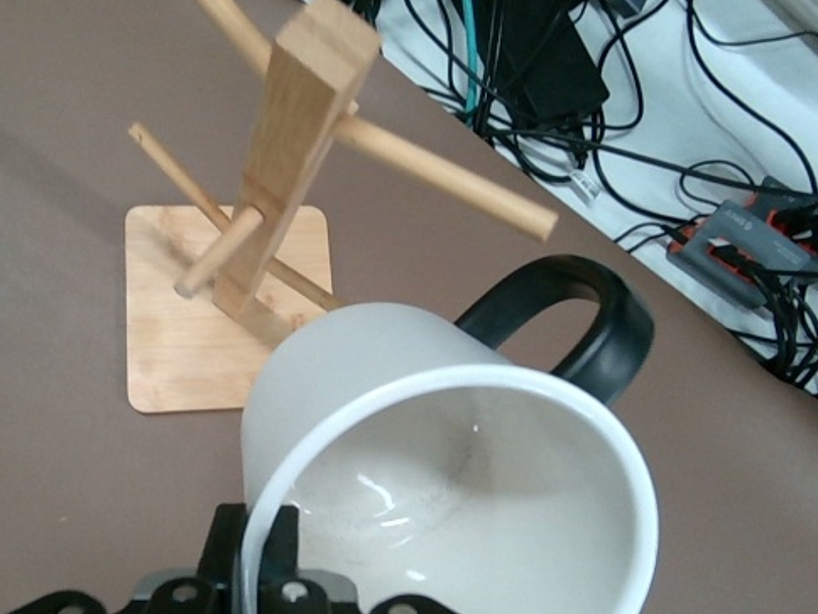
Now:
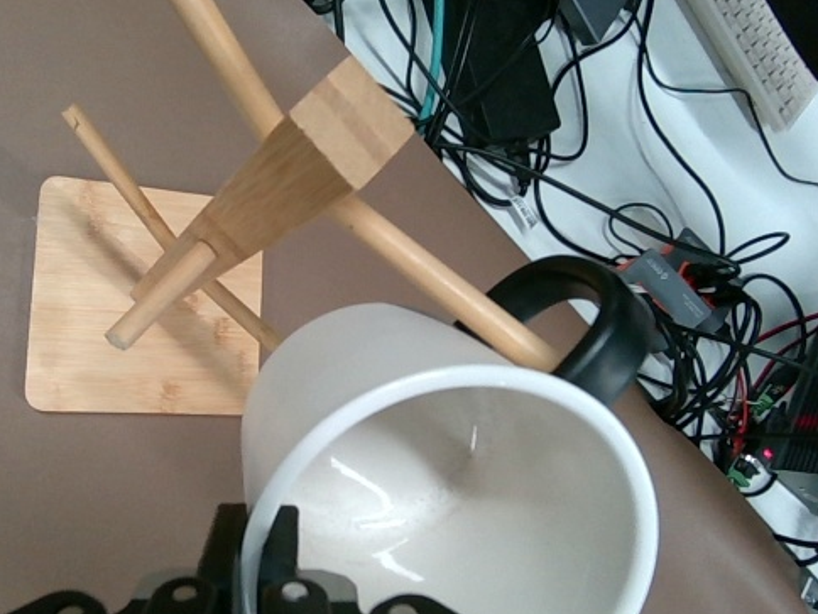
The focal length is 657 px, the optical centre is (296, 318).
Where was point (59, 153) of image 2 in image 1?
[139, 186]
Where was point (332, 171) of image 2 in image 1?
[317, 80]
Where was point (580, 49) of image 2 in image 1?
[622, 24]
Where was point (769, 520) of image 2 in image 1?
out of view
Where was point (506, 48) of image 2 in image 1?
[541, 31]
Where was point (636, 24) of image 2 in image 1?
out of view
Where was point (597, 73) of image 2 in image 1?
[644, 43]
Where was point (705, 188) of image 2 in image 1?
[784, 135]
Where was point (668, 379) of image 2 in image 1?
[773, 335]
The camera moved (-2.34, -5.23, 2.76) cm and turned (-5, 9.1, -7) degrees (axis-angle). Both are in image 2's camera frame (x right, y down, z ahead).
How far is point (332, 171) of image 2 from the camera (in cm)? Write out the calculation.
Same point in image 1: (317, 80)
Lens distortion: small
Without the rotation = (317, 80) rotated by (5, -9.1, 7) degrees = (245, 10)
Parallax in y = 10 - 171 = -161 px
Pixels from centre = 10 - 318 = -308 px
Depth = (focal length * move down - pixels from centre * move ahead) / parallax = (657 * (-5.23) - (-308) * 2.76) / (-161) = (-3436.11 - (-850.08)) / (-161) = -2586.03 / (-161) = 16.1 cm
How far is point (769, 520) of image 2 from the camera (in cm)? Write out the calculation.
Same point in image 1: out of view, so can't triangulate
Depth ≈ 68.0 cm
